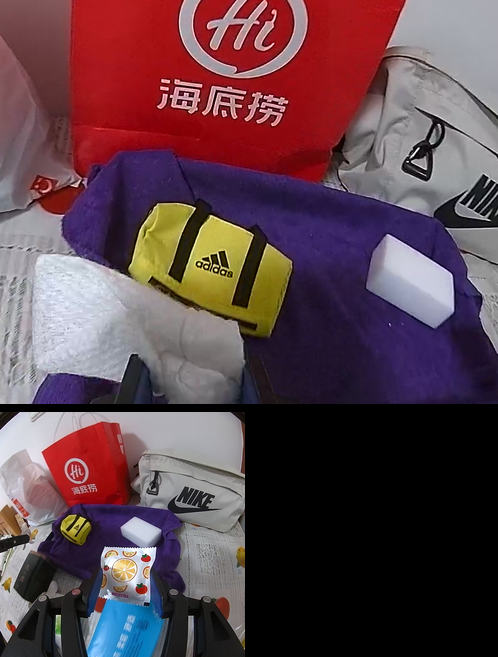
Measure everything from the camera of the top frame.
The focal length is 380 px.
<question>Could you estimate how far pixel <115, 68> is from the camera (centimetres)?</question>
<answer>~24 cm</answer>
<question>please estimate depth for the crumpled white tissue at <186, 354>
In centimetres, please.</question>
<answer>~11 cm</answer>
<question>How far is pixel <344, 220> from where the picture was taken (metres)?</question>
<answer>~0.35 m</answer>
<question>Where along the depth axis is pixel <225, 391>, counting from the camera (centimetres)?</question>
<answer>~10 cm</answer>
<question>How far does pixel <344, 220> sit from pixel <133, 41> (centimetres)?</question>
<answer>~24 cm</answer>
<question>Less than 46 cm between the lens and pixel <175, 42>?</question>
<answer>yes</answer>
